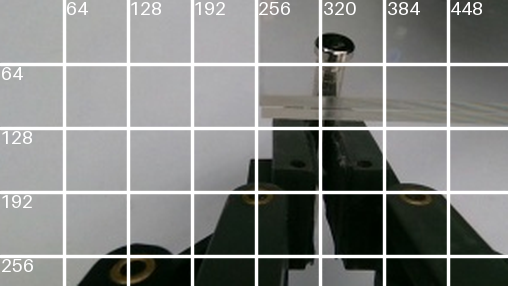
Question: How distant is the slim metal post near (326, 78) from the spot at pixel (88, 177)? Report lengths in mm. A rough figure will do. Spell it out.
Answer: Ninety millimetres

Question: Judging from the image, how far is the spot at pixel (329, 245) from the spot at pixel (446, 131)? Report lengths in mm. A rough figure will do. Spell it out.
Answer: Seventy-seven millimetres

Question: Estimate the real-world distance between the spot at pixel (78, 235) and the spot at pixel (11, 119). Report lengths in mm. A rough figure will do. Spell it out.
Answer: Fifty-eight millimetres

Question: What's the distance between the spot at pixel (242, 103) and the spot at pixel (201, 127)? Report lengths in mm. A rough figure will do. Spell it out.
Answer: Twenty millimetres

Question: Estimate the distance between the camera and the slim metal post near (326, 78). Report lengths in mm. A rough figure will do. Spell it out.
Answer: Ninety-two millimetres

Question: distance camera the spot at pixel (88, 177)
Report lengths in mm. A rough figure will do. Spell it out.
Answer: One hundred thirty-four millimetres

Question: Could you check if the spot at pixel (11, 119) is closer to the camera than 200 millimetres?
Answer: Yes

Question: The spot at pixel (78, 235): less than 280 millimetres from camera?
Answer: Yes

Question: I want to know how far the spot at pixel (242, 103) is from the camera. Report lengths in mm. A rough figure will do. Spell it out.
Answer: One hundred fifty-five millimetres

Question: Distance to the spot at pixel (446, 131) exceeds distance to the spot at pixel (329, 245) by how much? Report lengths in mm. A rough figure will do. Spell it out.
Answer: Thirty-seven millimetres

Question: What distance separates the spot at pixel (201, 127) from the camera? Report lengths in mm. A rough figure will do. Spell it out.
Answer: One hundred forty-eight millimetres

